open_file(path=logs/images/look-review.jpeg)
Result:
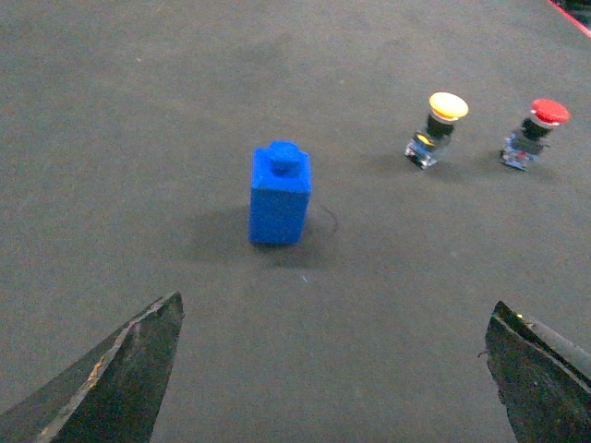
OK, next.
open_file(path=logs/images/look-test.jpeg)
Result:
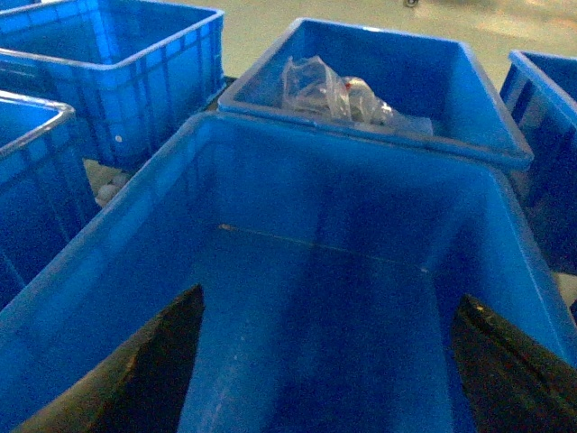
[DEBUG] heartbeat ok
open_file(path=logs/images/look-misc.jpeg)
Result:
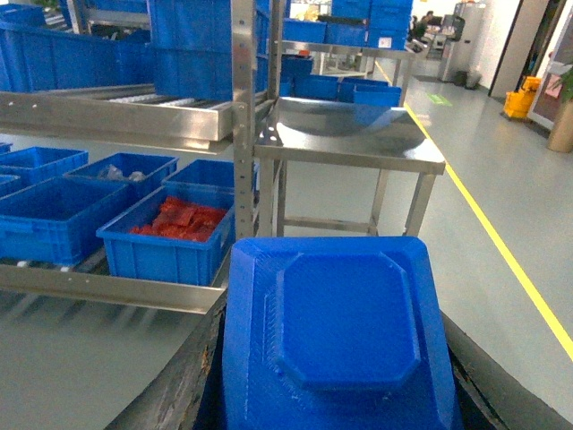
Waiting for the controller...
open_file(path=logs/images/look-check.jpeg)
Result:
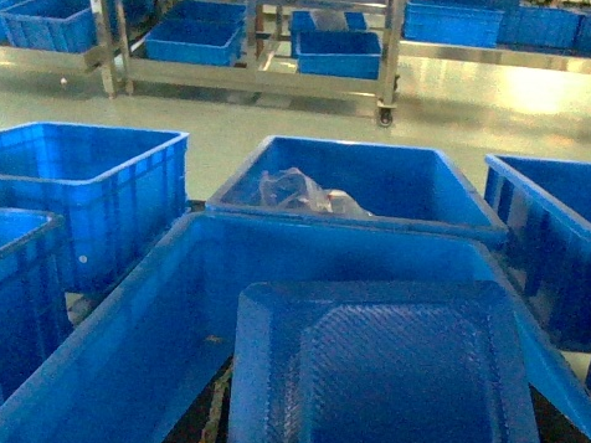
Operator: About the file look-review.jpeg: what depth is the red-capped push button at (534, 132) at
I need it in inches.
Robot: 17.0
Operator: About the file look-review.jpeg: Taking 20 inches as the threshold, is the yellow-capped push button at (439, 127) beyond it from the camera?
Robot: no
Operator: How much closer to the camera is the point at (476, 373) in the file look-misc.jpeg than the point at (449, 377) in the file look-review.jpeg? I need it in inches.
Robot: 8.5
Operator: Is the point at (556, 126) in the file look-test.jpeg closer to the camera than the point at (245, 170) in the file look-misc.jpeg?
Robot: yes
